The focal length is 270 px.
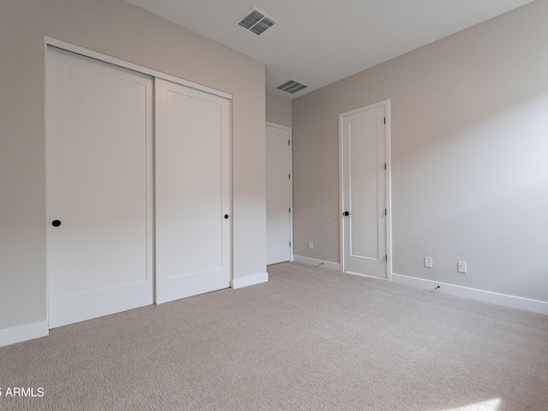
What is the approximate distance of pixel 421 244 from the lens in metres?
3.34

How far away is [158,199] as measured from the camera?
288 cm

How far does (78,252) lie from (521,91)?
450 centimetres

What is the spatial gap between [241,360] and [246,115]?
2.86m

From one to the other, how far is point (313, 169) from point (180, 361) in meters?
3.59

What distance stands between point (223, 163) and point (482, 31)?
3237 mm

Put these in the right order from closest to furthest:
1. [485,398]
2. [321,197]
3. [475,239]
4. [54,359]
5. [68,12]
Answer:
[485,398] → [54,359] → [68,12] → [475,239] → [321,197]

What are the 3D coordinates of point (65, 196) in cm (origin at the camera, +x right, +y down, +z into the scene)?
(-181, -8, 240)

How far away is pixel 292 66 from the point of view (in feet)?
12.7

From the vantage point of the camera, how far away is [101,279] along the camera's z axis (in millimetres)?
2575

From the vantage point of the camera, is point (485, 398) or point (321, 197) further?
point (321, 197)

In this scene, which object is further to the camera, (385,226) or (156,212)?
(385,226)

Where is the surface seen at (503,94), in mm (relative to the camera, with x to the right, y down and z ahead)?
(2385, -1151, 2705)

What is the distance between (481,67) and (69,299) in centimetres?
468

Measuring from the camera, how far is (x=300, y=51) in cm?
347

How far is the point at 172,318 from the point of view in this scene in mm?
2527

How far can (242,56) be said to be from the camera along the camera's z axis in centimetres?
355

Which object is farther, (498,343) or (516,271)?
(516,271)

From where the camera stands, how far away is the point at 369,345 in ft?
6.49

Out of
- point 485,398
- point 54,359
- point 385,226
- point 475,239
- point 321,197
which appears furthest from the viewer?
point 321,197

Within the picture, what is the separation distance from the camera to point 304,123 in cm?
484

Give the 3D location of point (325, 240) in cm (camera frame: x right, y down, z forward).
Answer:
(87, 59, 453)

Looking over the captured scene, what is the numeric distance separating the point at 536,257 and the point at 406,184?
1.47 meters
